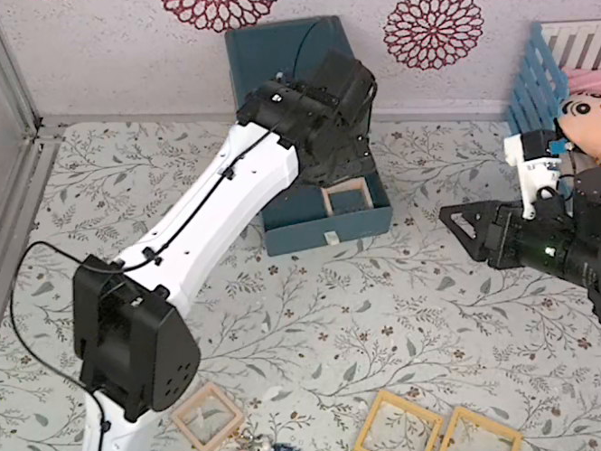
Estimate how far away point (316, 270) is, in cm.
103.5
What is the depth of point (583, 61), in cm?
115.5
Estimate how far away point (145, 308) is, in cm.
51.4
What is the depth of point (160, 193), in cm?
113.7
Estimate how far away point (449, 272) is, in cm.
103.4
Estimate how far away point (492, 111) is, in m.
1.28
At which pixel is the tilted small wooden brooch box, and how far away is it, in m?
(207, 417), 0.892 m
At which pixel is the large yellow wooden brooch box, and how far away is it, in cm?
(400, 436), 87.5 cm
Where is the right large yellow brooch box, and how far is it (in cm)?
(474, 449), 86.3 cm
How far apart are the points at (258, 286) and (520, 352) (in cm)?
39.2
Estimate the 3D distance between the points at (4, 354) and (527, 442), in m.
0.72
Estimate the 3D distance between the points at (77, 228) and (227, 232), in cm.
59.8
